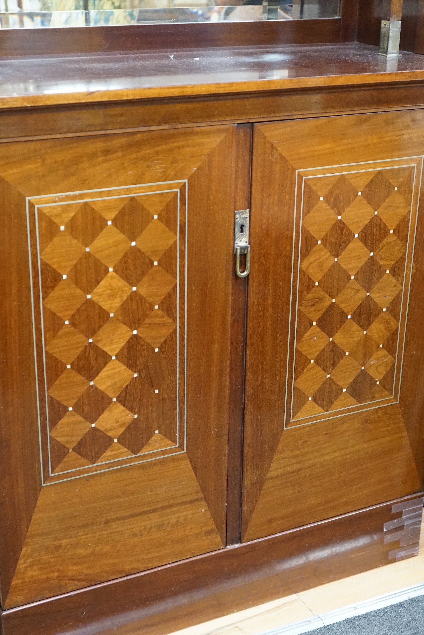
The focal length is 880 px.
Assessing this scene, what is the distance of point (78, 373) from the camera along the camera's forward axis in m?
1.79

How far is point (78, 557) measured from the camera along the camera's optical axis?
193 cm

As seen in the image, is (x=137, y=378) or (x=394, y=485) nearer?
(x=137, y=378)

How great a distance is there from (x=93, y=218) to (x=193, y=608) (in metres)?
1.00

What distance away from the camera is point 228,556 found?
212 centimetres

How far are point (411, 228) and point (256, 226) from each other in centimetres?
42

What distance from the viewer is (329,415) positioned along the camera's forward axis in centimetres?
213

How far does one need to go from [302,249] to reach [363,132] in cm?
29

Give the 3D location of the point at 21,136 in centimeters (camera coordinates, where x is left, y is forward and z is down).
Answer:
(35, 160, -33)

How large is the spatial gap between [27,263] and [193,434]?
22.5 inches

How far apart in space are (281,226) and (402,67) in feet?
1.44

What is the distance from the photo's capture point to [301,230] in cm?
194

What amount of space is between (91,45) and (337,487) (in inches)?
47.9

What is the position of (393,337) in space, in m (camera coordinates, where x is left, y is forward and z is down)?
(-0.44, 2.16, 0.05)

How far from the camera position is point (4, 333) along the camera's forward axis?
170 centimetres

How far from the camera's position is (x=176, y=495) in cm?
201

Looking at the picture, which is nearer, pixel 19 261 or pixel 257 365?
pixel 19 261

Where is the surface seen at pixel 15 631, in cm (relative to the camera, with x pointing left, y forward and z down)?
(43, 191, 69)

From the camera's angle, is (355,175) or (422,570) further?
(422,570)

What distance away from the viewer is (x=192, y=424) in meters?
1.97

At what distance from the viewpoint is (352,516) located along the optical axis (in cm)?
226
